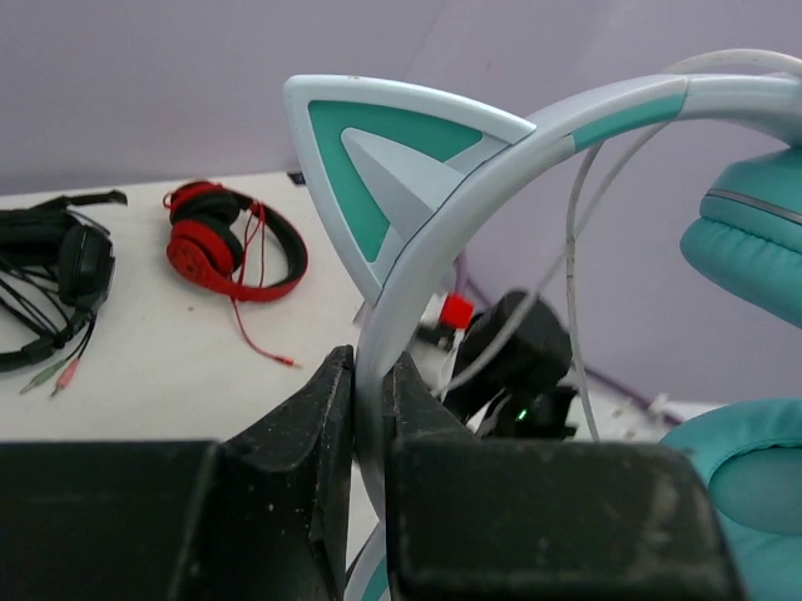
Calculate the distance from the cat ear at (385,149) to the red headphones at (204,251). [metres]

about 0.525 metres

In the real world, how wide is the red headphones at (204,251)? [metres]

about 0.181 metres

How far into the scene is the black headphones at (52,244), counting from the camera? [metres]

about 0.506 metres

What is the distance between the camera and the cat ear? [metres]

about 0.107 metres

